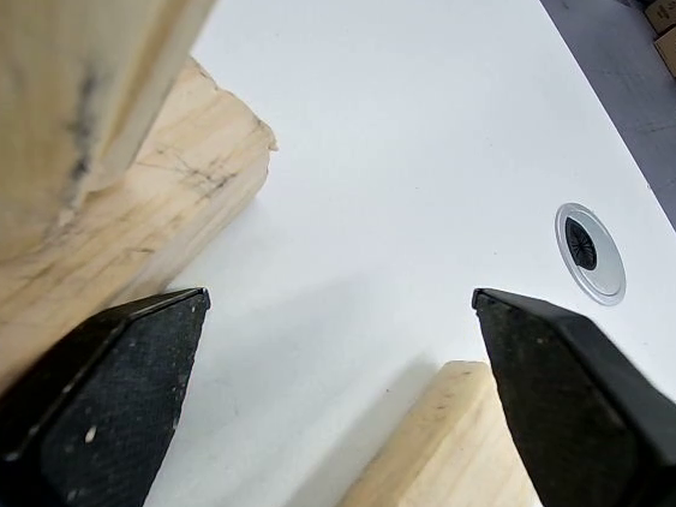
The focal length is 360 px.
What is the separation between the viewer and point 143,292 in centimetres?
8.5

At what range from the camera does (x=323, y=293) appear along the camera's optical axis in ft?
0.379

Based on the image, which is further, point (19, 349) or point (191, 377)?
point (191, 377)

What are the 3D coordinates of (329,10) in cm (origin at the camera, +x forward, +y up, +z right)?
(16.9, 10.6, -0.4)

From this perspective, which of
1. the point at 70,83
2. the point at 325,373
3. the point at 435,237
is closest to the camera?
the point at 70,83

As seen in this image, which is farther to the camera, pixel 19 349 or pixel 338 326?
pixel 338 326

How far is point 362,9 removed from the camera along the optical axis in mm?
181

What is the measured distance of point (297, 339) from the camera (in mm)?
106

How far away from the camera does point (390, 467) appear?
95 millimetres

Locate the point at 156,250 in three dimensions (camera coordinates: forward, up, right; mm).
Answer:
(80, 1, -39)

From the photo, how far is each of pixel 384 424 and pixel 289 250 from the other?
61 millimetres

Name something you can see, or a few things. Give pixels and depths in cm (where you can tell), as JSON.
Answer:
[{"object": "round cable grommet", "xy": [588, 251]}, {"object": "leg", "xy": [61, 87], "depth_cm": 4.8}]

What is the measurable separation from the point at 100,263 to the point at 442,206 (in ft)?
0.415

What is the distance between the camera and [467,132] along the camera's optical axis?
18.6cm

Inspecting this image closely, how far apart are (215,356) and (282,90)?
9.7cm

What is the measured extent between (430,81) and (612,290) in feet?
0.489

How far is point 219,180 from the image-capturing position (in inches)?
3.57

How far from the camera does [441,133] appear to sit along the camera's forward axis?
0.576 ft
